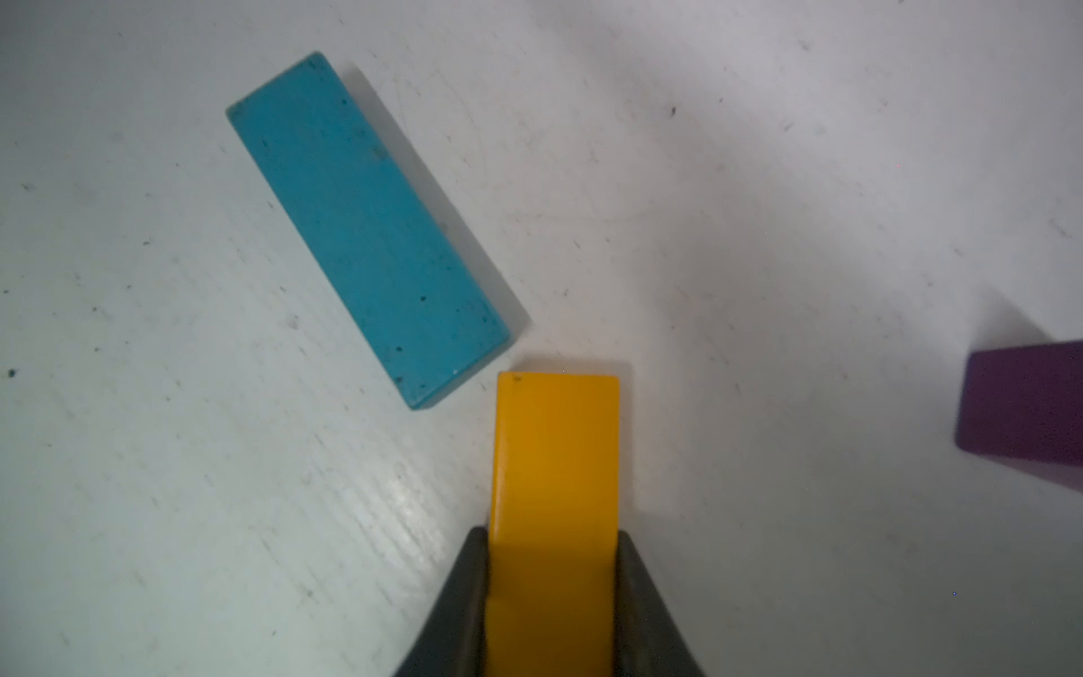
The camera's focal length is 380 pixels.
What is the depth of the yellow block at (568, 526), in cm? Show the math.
Physical span: about 2.8 cm
Edge pixels: (490, 524), (617, 528)
Span in pixels = sqrt((617 - 490)^2 + (528 - 524)^2) = 127 px
Depth = focal length * physical span / span in pixels = 380 * 2.8 / 127 = 8.4 cm
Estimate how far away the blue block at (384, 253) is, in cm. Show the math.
Physical span: about 8.6 cm
Edge pixels: (272, 80), (464, 376)
Span in pixels = sqrt((464 - 272)^2 + (376 - 80)^2) = 353 px
Depth = focal length * physical span / span in pixels = 380 * 8.6 / 353 = 9.3 cm
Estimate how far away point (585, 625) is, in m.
0.081
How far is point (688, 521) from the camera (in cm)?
9.9
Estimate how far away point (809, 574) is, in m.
0.098
